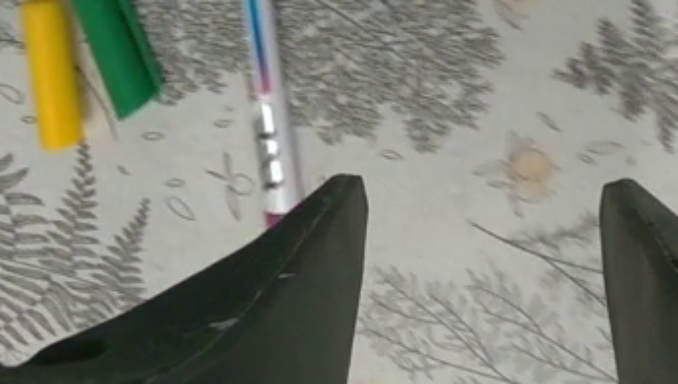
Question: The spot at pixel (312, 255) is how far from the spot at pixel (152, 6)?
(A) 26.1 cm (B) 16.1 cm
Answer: (B)

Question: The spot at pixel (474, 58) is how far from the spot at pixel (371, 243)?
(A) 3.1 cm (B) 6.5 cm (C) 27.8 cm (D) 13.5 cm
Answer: (B)

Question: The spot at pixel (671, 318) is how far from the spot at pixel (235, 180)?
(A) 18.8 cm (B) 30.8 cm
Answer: (A)

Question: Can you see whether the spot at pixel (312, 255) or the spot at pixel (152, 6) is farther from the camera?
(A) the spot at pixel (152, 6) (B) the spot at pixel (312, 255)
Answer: (A)

